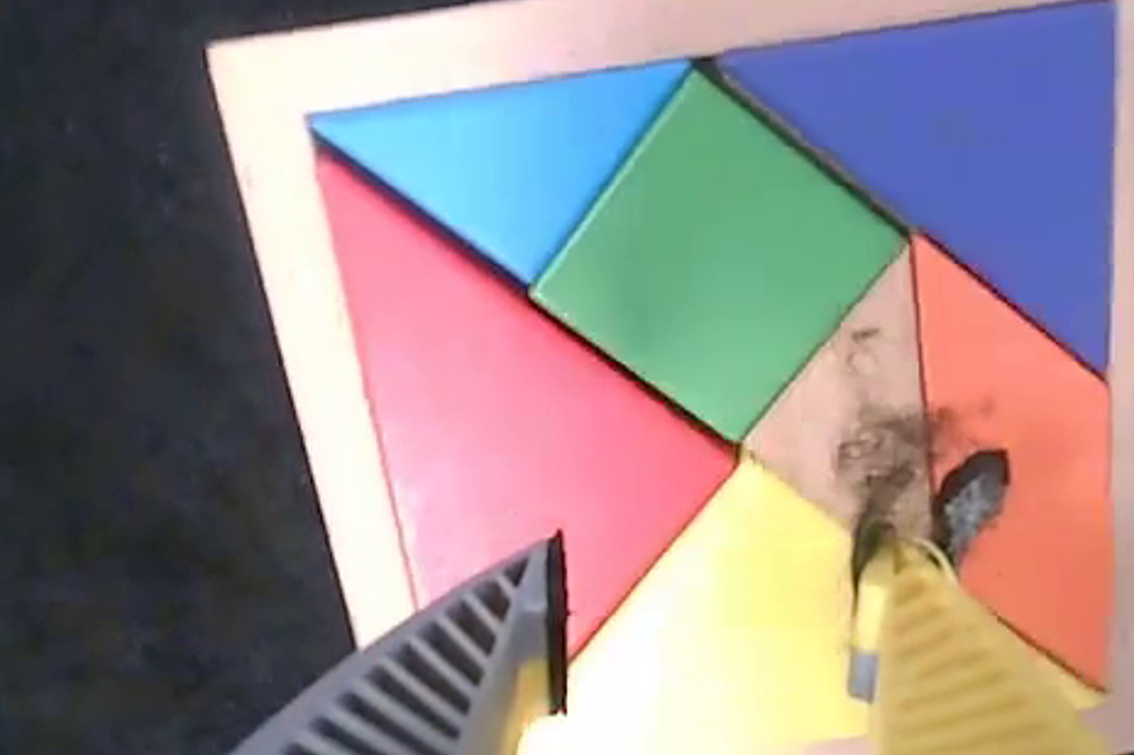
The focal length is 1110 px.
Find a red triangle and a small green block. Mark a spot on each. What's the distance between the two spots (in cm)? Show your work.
Red triangle: pixel (516, 438), depth: about 15.6 cm
Small green block: pixel (724, 255), depth: about 14.6 cm
Gap across the image: about 3.7 cm
Depth gap = 15.6 - 14.6 = 1.0 cm
Straight-line distance = sqrt(gap across the image^2 + depth gap^2) = sqrt(3.7^2 + 1.0^2) = 3.8 cm
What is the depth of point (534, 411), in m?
0.155
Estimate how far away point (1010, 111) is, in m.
0.139
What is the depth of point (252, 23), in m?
0.140
